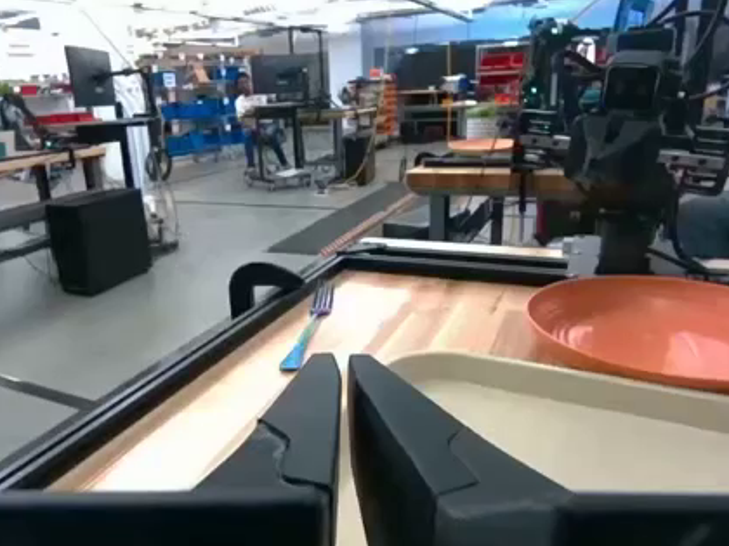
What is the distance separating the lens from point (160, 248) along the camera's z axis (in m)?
3.898

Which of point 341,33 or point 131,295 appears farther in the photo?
point 341,33

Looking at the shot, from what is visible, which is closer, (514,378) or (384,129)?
(514,378)

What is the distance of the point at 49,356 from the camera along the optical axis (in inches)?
93.85

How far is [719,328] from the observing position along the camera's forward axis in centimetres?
57.9

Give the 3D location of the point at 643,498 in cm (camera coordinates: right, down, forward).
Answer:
(1.8, 1.5, 3.8)

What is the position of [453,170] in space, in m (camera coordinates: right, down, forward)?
(0.267, -0.312, 1.767)

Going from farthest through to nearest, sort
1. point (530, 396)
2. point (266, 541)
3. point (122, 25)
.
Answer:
1. point (122, 25)
2. point (530, 396)
3. point (266, 541)

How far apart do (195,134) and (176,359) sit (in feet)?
16.769

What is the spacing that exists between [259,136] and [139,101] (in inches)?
47.86

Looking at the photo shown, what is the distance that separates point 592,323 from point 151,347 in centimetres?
222.7

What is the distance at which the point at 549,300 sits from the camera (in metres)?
0.601

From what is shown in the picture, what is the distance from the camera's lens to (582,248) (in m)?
0.777

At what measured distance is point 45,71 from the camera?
14.553 feet

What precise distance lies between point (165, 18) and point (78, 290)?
3.185 m

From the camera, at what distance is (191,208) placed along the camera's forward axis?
5.141 m

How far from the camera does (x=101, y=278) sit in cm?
314.7

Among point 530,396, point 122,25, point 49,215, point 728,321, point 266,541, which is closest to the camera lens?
point 266,541

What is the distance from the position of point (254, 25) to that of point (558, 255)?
520.4 centimetres

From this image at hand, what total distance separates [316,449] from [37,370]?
2627 millimetres

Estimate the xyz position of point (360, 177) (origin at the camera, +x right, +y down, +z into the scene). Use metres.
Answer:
(-0.057, -0.915, 5.466)

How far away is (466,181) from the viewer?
172.1 centimetres
